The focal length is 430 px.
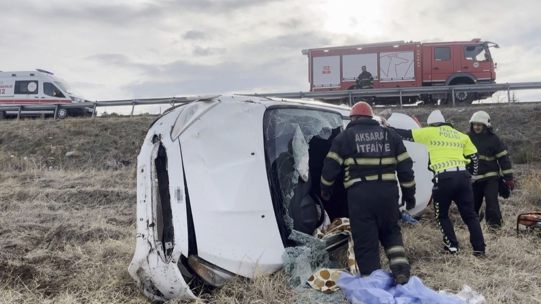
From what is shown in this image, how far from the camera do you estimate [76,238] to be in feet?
15.4

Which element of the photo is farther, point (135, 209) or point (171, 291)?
point (135, 209)

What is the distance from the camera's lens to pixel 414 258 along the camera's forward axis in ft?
12.7

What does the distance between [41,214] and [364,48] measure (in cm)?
1311

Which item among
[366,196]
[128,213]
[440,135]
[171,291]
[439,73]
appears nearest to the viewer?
[171,291]

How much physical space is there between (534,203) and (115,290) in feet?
18.4

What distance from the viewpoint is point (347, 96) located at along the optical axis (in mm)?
12391

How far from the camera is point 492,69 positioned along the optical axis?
48.8 feet

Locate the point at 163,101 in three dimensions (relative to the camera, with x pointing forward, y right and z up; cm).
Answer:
(1280, -320, 151)

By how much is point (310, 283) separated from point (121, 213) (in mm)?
3707

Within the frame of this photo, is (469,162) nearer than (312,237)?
No

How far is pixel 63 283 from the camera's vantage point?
344 centimetres

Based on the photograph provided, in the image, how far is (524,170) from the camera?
7.62m

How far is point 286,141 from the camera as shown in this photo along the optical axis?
135 inches

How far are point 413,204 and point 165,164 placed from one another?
82.0 inches

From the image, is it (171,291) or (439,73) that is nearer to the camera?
(171,291)

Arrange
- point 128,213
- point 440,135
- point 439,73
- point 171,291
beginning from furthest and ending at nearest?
point 439,73, point 128,213, point 440,135, point 171,291

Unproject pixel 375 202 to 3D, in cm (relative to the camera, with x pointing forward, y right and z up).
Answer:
(330, 82, -39)

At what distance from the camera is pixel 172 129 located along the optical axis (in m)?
2.96

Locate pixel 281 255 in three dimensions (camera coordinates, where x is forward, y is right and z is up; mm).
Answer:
(3025, 79, -732)

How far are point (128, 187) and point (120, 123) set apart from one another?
518 cm

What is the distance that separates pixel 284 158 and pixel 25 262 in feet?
8.33

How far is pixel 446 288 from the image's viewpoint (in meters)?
3.16
